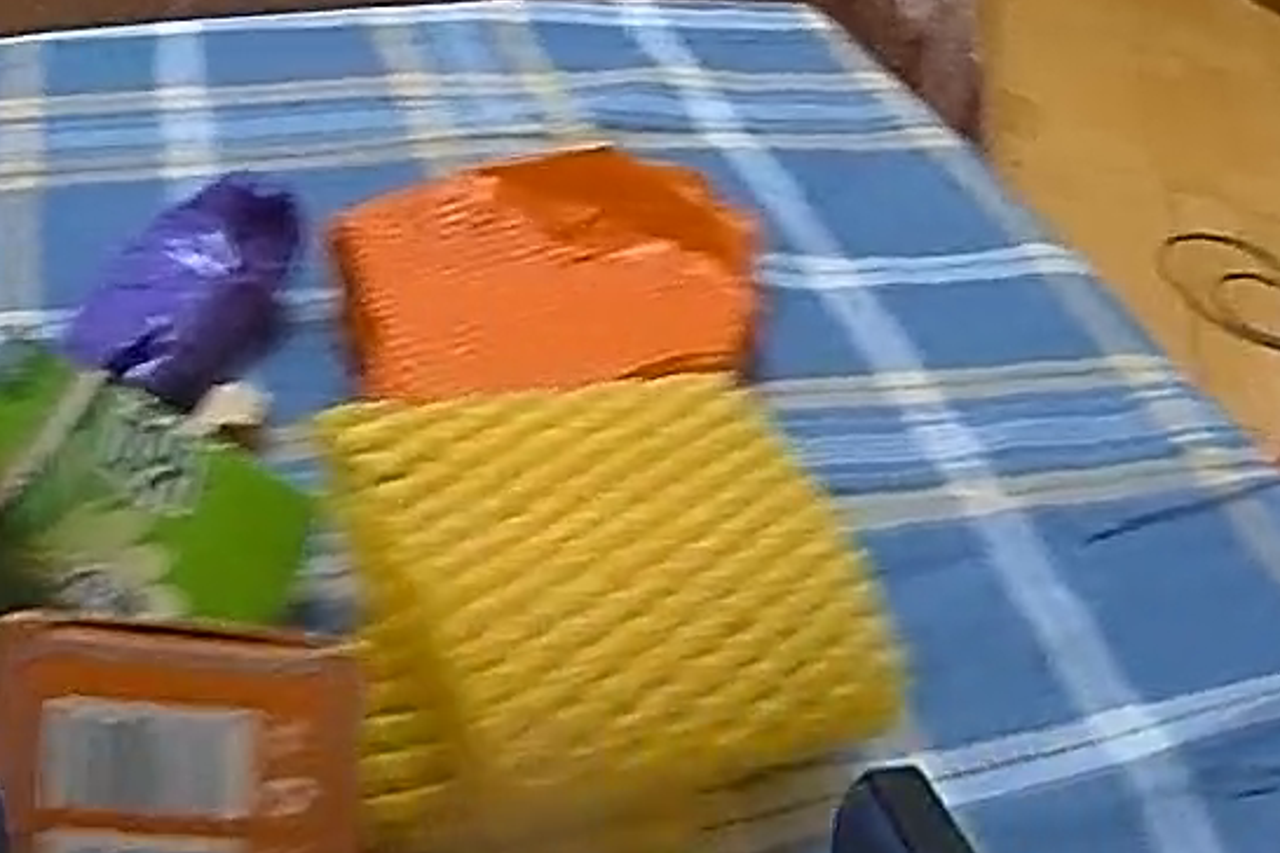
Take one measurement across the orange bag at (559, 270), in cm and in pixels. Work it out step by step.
Physical size ≈ 9.4 cm
Edge pixels: (340, 290), (755, 253)
Size in the image = √((755 - 340)² + (290 - 253)²) = 417 px
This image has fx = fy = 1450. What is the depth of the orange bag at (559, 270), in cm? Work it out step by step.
Distance = focal length · physical size / size in the image = 1450 · 9.4 / 417 = 32.7 cm
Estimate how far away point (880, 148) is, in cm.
41.1
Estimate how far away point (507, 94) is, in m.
0.41
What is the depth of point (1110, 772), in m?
0.23
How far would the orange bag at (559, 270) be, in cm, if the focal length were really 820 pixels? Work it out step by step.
Distance = focal length · physical size / size in the image = 820 · 9.4 / 417 = 18.5 cm
